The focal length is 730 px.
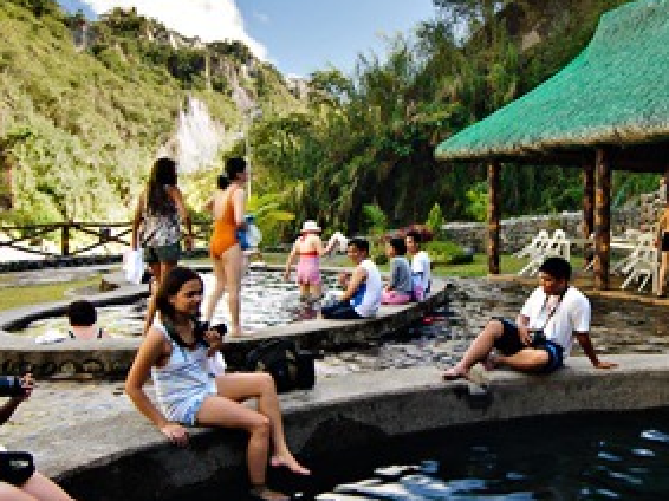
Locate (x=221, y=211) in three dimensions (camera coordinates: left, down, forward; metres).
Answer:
(1.01, -0.36, 7.10)

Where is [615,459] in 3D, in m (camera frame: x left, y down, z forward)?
(-1.84, 1.37, 4.49)

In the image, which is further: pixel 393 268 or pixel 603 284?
pixel 603 284

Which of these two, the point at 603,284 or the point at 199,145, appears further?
the point at 199,145

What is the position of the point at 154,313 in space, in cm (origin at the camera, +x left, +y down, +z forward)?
(96, 35, 427)

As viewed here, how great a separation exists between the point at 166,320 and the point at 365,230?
23.1m

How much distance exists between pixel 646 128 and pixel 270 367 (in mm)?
7250

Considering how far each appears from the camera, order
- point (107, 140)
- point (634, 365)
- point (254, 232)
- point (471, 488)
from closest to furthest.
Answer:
point (471, 488)
point (634, 365)
point (254, 232)
point (107, 140)

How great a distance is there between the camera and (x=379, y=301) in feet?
27.8

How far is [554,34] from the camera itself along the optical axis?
1181 inches

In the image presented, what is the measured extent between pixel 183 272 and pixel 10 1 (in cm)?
5323

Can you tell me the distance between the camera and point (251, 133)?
35.3 metres

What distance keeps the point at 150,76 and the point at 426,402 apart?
182 ft

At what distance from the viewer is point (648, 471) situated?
13.9ft

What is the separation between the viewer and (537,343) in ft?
17.4

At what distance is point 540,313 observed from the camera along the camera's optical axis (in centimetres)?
549

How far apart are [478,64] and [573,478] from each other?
25924 mm

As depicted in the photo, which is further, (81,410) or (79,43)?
(79,43)

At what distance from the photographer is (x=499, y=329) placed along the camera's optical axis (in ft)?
17.0

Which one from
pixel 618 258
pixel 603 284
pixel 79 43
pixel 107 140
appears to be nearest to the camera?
pixel 603 284

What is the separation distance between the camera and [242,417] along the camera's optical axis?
4.24 metres

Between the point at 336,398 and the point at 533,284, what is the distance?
29.4 ft

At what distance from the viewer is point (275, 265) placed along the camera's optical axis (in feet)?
65.2
